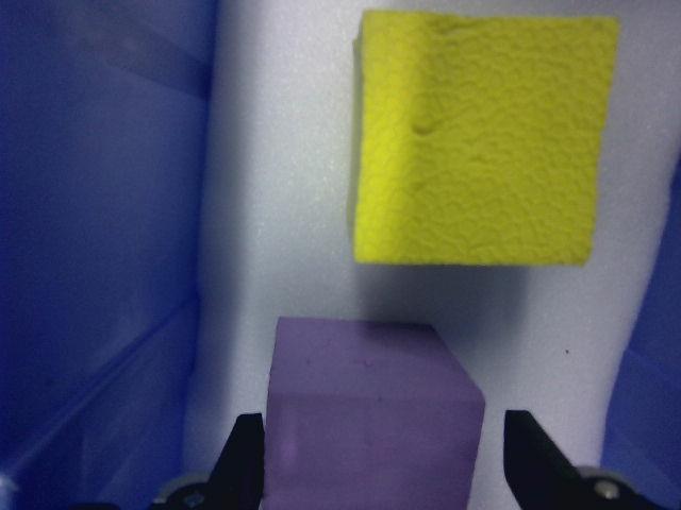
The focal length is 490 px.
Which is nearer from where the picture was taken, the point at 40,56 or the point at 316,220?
the point at 40,56

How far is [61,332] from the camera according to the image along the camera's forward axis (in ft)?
0.34

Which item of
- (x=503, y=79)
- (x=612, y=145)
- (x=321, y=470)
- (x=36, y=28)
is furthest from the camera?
(x=612, y=145)

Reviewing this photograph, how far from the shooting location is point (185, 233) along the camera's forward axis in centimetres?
17.0

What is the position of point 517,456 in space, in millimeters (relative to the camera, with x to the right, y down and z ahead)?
(47, 55, 134)

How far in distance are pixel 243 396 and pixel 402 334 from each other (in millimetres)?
69

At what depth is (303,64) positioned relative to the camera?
17.3cm

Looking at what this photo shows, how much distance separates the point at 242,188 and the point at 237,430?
87mm

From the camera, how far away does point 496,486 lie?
20.3cm

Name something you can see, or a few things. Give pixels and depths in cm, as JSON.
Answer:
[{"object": "purple block", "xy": [371, 408], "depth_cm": 13.2}]

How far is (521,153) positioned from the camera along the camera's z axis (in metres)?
0.12

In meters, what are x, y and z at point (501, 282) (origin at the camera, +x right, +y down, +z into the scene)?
(0.060, 0.010, 0.188)

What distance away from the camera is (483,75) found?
0.370 feet

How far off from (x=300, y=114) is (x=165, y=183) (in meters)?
0.06

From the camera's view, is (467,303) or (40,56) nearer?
(40,56)

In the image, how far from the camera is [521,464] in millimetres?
131

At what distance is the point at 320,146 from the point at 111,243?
0.08 metres

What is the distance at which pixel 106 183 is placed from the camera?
11.5 centimetres
